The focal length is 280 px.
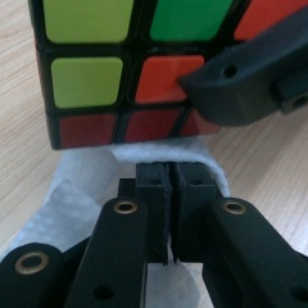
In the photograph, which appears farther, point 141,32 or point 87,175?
point 87,175

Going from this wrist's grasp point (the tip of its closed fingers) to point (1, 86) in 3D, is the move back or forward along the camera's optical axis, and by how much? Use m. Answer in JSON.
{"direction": "forward", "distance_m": 0.044}

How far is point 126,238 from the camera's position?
6.5cm

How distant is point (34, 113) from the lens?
0.489 feet

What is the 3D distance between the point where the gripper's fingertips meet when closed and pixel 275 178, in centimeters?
5.9

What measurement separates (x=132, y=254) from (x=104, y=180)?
73 millimetres

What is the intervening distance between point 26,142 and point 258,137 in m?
0.120

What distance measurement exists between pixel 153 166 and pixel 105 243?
0.037 metres

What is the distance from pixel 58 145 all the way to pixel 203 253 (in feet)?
0.172

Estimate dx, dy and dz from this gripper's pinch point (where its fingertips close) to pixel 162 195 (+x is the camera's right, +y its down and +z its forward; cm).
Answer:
(0.0, 0.5, -3.1)

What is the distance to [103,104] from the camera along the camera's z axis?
0.060 meters

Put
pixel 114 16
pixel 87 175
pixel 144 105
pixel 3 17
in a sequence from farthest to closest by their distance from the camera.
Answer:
pixel 3 17
pixel 87 175
pixel 144 105
pixel 114 16

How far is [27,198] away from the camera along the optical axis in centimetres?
12.6

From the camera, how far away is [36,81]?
0.525ft

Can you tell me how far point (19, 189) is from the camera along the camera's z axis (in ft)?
0.421

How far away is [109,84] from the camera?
0.055m

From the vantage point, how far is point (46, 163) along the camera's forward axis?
0.135 metres

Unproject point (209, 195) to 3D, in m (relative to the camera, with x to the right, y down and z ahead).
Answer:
(0.016, 0.012, 0.082)

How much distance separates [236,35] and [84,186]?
0.096 m

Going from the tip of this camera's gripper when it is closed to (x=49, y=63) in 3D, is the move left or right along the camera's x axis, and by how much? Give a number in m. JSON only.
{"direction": "left", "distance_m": 0.021}

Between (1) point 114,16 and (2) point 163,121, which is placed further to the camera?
(2) point 163,121

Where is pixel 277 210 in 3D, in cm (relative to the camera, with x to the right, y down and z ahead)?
(5.5, 2.6, 12.8)

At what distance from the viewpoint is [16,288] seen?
0.054 m

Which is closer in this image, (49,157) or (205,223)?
(205,223)

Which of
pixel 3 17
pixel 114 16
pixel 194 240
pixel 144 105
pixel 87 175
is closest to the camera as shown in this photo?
pixel 114 16

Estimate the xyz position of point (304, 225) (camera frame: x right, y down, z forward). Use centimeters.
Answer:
(6.6, 3.1, 12.5)

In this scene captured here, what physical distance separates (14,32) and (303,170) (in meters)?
0.192
